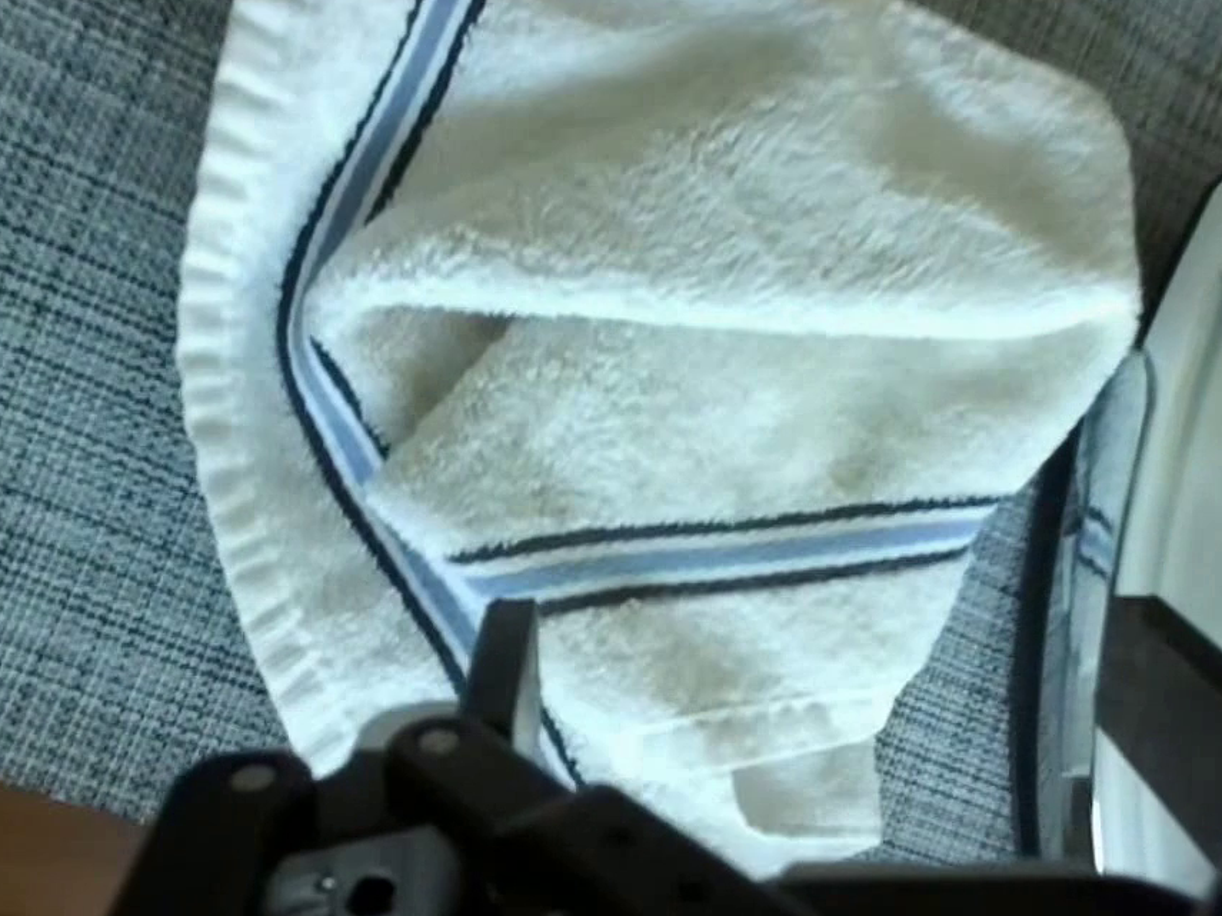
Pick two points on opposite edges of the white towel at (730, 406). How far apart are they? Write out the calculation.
True size ~ 19.4 cm
Opposite edges: (183, 278), (1028, 477)
Size in pixels = sqrt((1028 - 183)**2 + (477 - 278)**2) = 868 px
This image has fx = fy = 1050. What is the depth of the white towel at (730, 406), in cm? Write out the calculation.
Distance = focal length * true size / size in pixels = 1050 * 19.4 / 868 = 23.5 cm
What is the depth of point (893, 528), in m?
0.248
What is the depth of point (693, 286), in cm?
22.6
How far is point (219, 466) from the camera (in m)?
0.208
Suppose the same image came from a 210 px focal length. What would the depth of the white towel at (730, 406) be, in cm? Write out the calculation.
Distance = focal length * true size / size in pixels = 210 * 19.4 / 868 = 4.7 cm
